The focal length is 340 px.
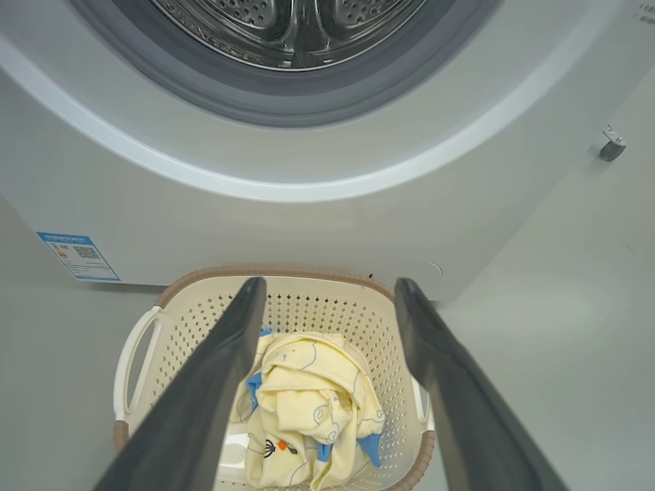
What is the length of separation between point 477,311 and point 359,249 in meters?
0.268

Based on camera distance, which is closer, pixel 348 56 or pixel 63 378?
pixel 348 56

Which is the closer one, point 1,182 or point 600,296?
point 1,182

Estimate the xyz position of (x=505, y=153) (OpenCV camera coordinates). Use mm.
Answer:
(156, -80, 290)

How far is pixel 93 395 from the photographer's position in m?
0.413

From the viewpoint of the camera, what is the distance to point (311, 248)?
0.405 meters

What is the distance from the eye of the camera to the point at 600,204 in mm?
753

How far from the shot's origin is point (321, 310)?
431mm

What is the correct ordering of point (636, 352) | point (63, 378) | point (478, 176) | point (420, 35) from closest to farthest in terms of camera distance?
point (420, 35) → point (478, 176) → point (63, 378) → point (636, 352)

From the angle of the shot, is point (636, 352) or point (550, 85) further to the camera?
point (636, 352)

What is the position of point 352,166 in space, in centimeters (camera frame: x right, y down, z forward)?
(2.4, -7.7, 32.6)

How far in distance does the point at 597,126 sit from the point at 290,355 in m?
0.353

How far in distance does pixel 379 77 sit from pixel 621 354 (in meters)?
0.594

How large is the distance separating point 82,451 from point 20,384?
0.125 m

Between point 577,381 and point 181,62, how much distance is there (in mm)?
641

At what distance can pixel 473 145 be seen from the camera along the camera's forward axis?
28.6 centimetres

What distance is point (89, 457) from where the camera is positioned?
375mm

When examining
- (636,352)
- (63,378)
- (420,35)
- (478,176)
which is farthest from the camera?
(636,352)

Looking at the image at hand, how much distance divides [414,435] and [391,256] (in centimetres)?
19.5

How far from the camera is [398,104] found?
275 millimetres

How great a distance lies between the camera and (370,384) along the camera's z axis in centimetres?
37.6

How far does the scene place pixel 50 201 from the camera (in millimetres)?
342

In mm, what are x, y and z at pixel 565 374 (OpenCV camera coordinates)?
(356, 194, 496)
